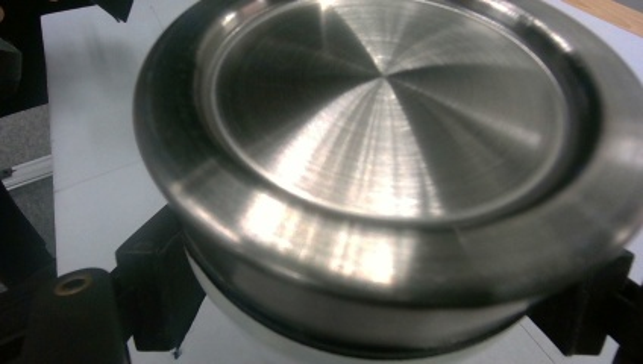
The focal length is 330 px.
Q: Find which of the spot at [138, 61] and the spot at [105, 255] lies farther from the camera.
(A) the spot at [105, 255]
(B) the spot at [138, 61]
A: B
Q: Which is further into the scene, the spot at [184, 304] or the spot at [78, 106]?
(A) the spot at [78, 106]
(B) the spot at [184, 304]
A: A
Q: Depth reading at the spot at [140, 320]?
(A) 6.8 cm
(B) 11.6 cm
A: A
Q: Is the spot at [99, 219] set back farther from the camera than the spot at [132, 284]?
(A) No
(B) Yes
A: B
Q: Give me the direct distance from the spot at [78, 106] to the spot at [132, 284].
(A) 39.5 cm
(B) 26.0 cm
A: B
